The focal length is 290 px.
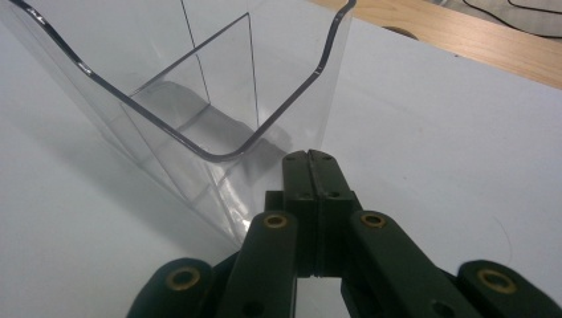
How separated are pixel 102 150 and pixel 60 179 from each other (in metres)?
0.027

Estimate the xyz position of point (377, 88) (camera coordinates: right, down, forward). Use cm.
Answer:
(6.8, -5.0, 20.4)

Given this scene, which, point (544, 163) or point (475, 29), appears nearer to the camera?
point (544, 163)

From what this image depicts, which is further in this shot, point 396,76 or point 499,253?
point 396,76

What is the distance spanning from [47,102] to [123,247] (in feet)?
0.411

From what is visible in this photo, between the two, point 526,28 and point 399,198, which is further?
point 526,28

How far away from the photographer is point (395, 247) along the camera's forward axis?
0.061m

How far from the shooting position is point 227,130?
18.5 centimetres

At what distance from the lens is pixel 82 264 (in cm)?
13.8

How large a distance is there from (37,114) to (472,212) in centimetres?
27.1

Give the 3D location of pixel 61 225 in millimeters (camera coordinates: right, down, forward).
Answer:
(-114, 35, 148)

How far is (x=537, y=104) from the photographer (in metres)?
0.195

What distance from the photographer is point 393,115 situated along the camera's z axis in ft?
0.622

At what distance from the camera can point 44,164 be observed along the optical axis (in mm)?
167

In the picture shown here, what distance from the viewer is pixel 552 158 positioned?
0.172 m

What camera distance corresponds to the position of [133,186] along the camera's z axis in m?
0.161

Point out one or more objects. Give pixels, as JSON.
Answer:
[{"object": "clear organizer", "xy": [200, 100]}]

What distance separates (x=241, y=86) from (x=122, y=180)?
9.7 centimetres
